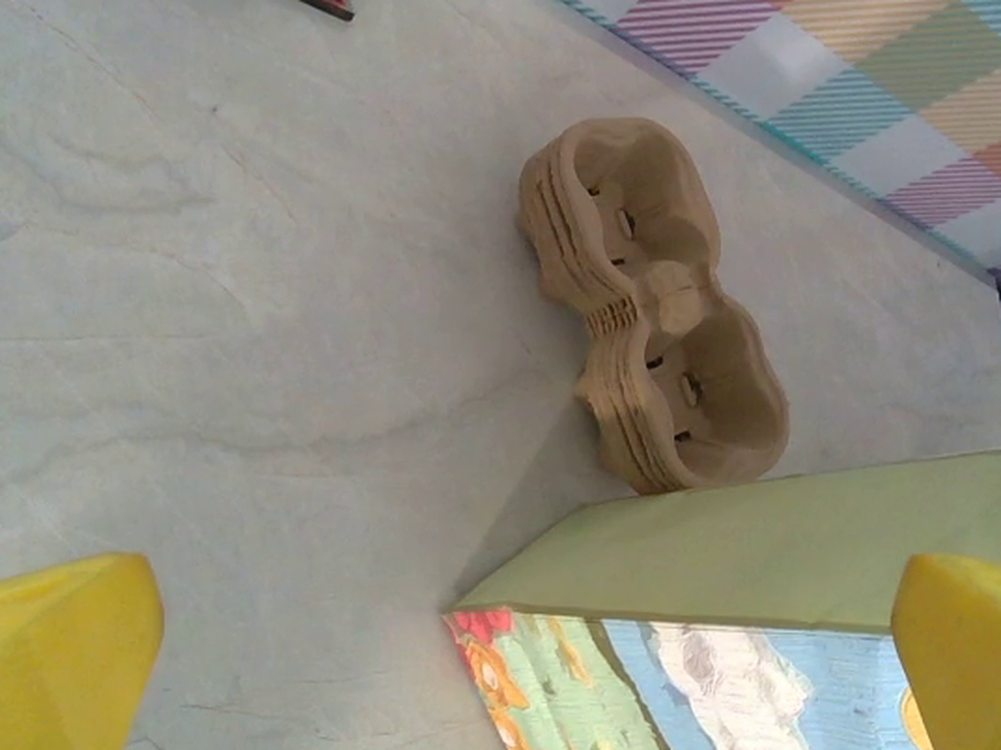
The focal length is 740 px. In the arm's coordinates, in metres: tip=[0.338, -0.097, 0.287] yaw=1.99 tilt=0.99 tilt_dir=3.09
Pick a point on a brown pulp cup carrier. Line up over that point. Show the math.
Brown pulp cup carrier: pixel (678, 385)
Going straight down, the gripper lands at: (156, 609)
Error right in the image ≈ 0.258 m
Error up in the image ≈ 0.125 m
Image right, in the arm's axes = (cos(yaw), sin(yaw)) = (cos(1.99), sin(1.99)) = (-0.407, 0.913)
Image up, in the arm's axes = (-sin(yaw), cos(yaw)) = (-0.913, -0.407)
Move = error right × image right + error up × image up = 0.258 × (-0.407, 0.913) + 0.125 × (-0.913, -0.407) = (-0.219, 0.185) m
Goal = tip + move = (0.338, -0.097) + (-0.219, 0.185) = (0.119, 0.088) m
Distance to move = √((-0.219)² + 0.185²) = 0.287 m
Lined up already (within 0.02 m)? 0.287 ≥ 0.02, so no
